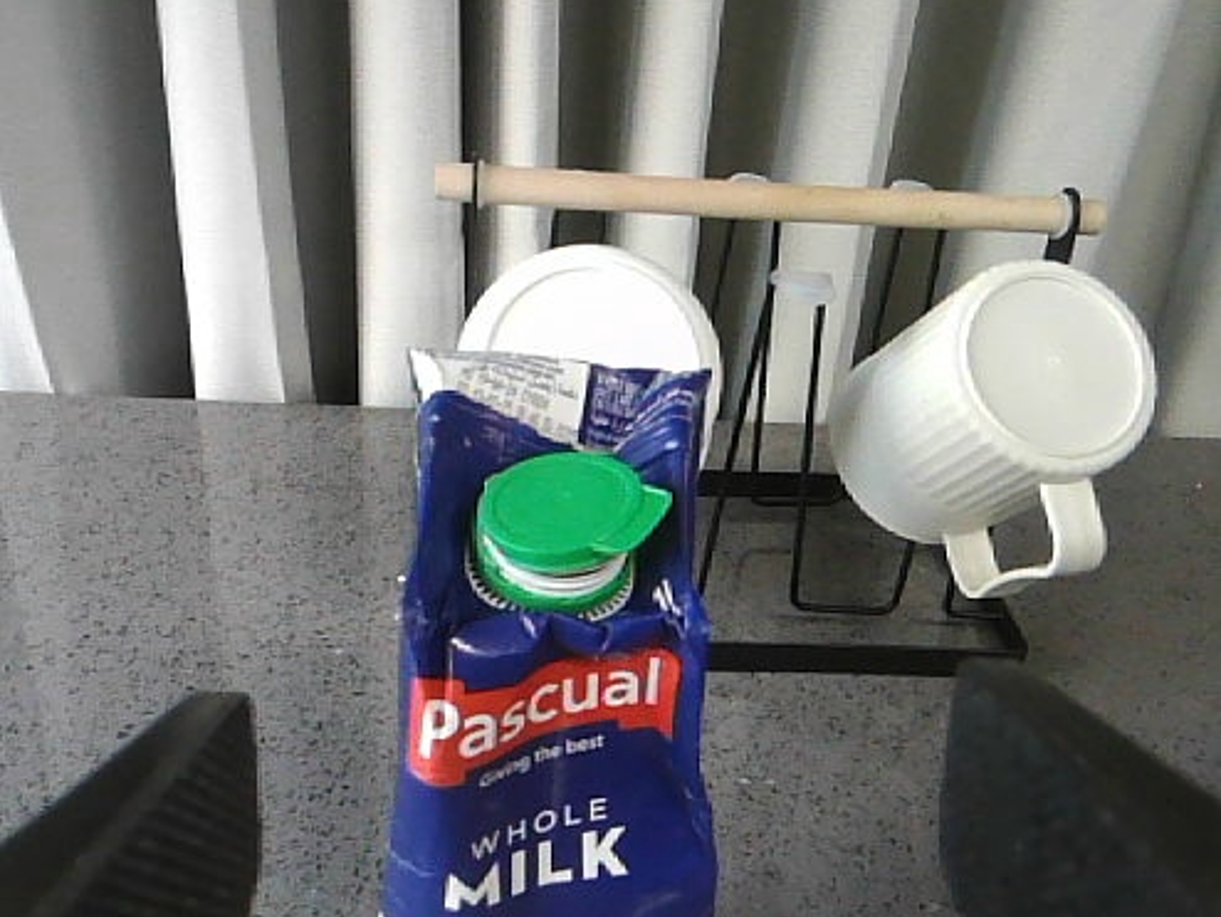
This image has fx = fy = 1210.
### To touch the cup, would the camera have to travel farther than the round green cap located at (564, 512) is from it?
Yes.

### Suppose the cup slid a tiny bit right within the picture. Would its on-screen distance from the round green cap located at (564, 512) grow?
Yes.

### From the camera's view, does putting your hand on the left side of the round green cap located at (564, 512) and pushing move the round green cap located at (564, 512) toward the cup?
Yes.

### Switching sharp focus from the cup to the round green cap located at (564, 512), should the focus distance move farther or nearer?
Nearer.

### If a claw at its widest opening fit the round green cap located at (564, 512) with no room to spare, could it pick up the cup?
No.

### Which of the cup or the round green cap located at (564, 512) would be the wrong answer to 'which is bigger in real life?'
The round green cap.

